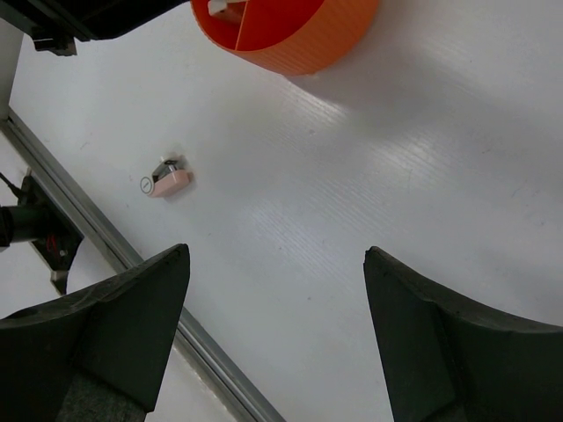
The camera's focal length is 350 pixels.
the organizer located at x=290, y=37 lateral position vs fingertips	right 0.6cm
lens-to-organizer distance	24.5cm
